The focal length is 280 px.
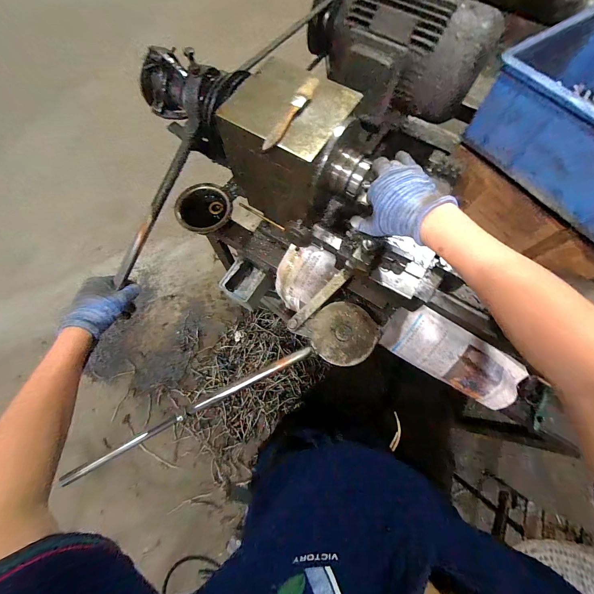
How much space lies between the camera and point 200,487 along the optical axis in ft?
3.67

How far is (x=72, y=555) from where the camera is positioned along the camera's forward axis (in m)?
0.20

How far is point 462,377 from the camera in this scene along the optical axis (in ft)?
1.87

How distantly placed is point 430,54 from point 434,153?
185 millimetres

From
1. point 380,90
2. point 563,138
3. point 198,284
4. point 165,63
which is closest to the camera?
point 563,138

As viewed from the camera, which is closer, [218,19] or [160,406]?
[160,406]

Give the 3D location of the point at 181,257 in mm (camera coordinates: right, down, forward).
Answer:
(-653, -221, 1550)

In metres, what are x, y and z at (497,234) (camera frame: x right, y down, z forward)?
(0.442, -0.139, 0.622)

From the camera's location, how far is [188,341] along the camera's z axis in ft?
4.31

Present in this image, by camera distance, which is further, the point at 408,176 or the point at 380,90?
the point at 380,90

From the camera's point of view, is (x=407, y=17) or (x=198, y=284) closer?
(x=407, y=17)

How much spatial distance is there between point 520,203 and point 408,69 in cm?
34.7

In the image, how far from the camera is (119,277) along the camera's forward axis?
0.43 m

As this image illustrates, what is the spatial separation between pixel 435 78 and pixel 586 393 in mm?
606

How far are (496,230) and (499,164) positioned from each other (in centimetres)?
14.7

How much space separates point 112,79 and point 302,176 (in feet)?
4.90

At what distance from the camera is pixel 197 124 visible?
487 millimetres

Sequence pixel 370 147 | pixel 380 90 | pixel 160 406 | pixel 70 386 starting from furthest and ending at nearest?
pixel 160 406, pixel 370 147, pixel 380 90, pixel 70 386

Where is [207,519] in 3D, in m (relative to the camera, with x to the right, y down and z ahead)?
(-0.347, 0.851, 1.067)

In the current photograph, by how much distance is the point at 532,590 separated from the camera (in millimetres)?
189

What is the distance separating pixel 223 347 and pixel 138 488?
2.113 feet

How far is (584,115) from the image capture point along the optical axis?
1.314ft

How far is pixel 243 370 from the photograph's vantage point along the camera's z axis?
1.19m
